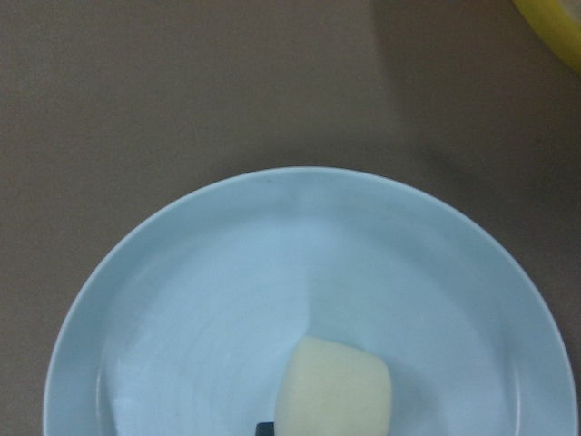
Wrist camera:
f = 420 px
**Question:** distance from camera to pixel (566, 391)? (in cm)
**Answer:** 14.4

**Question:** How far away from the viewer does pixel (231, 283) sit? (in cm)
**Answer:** 16.1

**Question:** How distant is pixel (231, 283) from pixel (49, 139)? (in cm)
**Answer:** 9.0

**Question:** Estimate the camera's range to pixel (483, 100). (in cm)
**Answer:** 15.9

